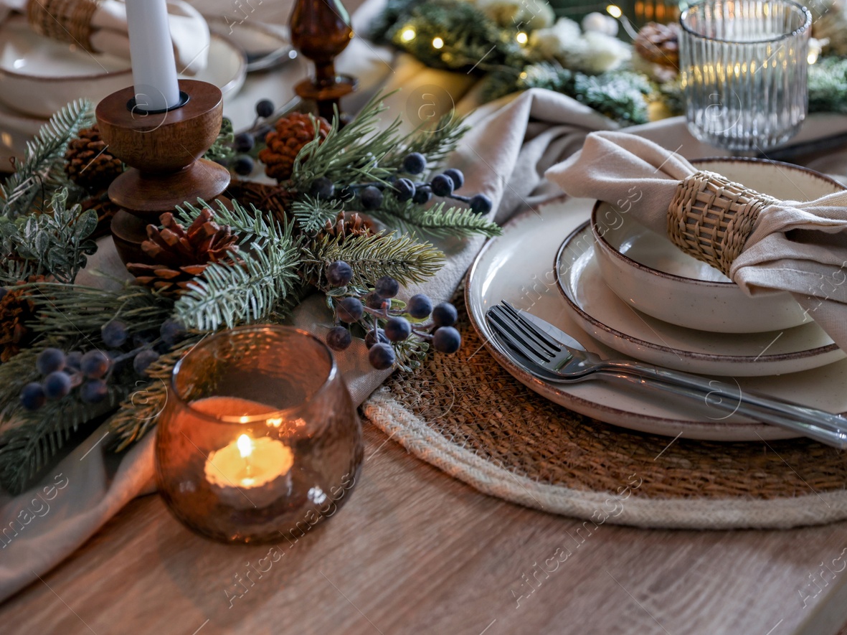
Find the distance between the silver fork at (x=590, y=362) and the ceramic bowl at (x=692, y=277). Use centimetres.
Close to 10.8cm.
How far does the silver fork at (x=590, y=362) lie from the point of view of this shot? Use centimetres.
About 79.1cm.
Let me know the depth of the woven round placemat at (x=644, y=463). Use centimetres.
I'd estimate 75.9cm.
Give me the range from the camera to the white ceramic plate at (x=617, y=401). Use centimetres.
77.9cm or so.
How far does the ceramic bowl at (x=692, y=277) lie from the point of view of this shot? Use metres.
Approximately 0.869m.
